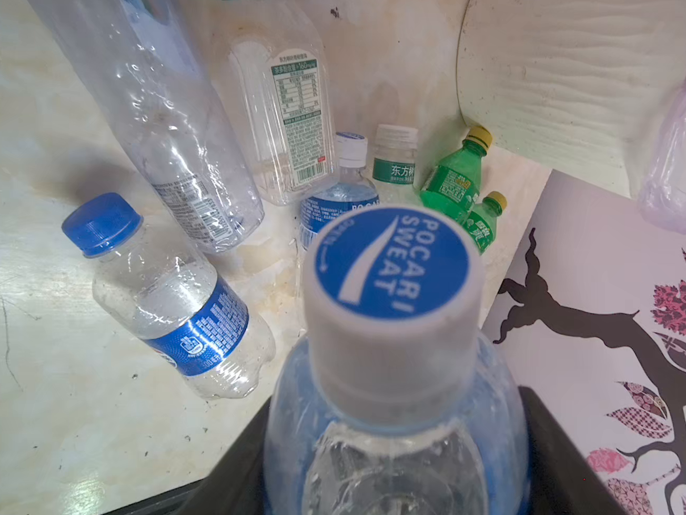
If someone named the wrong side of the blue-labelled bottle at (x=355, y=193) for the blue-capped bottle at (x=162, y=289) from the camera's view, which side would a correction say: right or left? left
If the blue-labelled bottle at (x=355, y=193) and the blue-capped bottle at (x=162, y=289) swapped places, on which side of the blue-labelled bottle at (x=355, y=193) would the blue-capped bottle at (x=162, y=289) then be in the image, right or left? right
